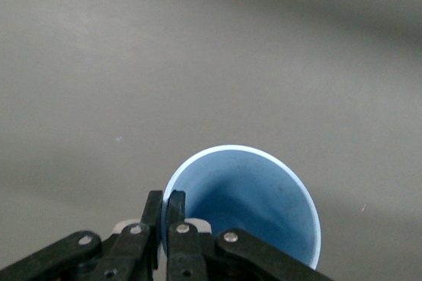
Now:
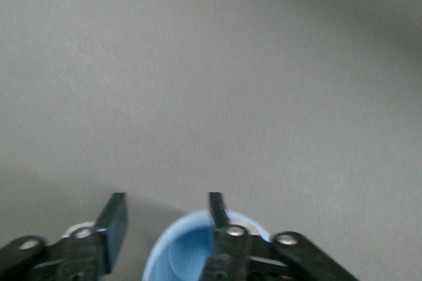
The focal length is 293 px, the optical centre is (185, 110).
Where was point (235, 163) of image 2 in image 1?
[248, 122]
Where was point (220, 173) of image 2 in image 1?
[241, 130]
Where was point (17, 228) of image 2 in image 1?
[150, 183]
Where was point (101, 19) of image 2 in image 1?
[150, 61]
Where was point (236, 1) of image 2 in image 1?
[227, 24]
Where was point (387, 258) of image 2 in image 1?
[334, 148]
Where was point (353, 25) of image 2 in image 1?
[303, 18]
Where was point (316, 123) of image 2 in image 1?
[288, 88]
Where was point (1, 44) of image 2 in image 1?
[101, 94]
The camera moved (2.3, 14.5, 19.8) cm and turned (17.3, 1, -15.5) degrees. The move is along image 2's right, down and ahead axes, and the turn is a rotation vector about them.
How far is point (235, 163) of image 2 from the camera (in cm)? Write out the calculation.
Same point in image 1: (248, 122)
Lens distortion: small
With the camera's turn undone = (248, 122) rotated by (-17.3, -1, 15.5) degrees = (229, 231)
Parallax in y = 231 - 163 = 68 px
Pixels from centre = 231 - 110 = 121 px
Depth = (focal length * move down - pixels from centre * move ahead) / parallax = (293 * 14.5 - 121 * 19.8) / 68 = (4248.5 - 2395.8) / 68 = 1852.7 / 68 = 27.2 cm
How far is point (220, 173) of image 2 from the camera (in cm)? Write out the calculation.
Same point in image 1: (241, 130)
Lens distortion: small
With the camera's turn undone = (241, 130) rotated by (-17.3, -1, 15.5) degrees = (219, 238)
Parallax in y = 238 - 173 = 65 px
Pixels from centre = 238 - 110 = 128 px
Depth = (focal length * move down - pixels from centre * move ahead) / parallax = (293 * 14.5 - 128 * 19.8) / 65 = (4248.5 - 2534.4) / 65 = 1714.1 / 65 = 26.4 cm
